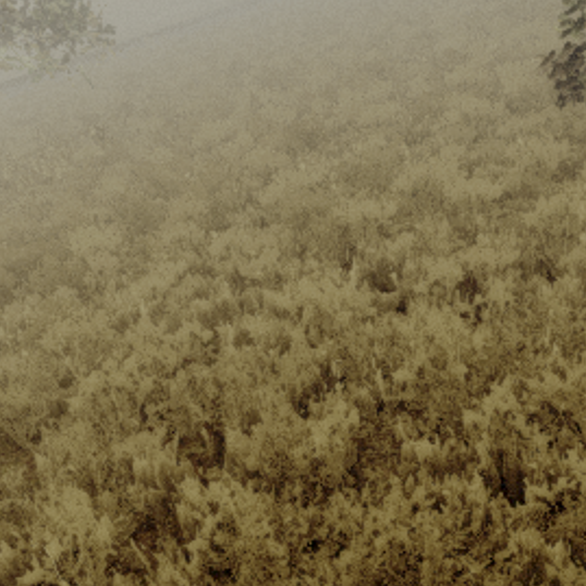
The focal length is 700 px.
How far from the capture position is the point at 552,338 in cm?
506

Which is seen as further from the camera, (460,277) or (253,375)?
(460,277)

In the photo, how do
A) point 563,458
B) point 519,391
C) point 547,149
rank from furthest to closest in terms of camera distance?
1. point 547,149
2. point 519,391
3. point 563,458

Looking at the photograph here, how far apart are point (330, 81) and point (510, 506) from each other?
1230cm

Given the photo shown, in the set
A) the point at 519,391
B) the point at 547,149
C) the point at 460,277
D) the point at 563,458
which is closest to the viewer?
the point at 563,458

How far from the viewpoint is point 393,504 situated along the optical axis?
3443mm

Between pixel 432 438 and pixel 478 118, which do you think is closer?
pixel 432 438

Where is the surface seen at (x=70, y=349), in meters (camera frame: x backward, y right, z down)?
(-5.95, -1.99, 0.51)

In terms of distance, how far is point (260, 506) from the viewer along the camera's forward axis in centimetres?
358

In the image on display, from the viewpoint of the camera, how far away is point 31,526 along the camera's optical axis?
420cm

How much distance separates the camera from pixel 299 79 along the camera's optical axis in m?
16.0

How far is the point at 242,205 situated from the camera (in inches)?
381

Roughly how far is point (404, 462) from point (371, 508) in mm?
943

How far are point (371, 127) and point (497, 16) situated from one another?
7239mm

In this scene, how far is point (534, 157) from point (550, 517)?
15.9 ft

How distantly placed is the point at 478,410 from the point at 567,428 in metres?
0.49

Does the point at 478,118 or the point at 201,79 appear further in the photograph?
the point at 201,79

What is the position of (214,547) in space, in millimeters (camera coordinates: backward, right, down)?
(-3873, -462, 1478)

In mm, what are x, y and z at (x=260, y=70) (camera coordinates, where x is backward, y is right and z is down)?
(-17634, -928, -5310)

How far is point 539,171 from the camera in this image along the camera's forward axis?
7668 mm

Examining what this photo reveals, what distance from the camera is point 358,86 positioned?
1366cm

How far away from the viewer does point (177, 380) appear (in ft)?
16.4
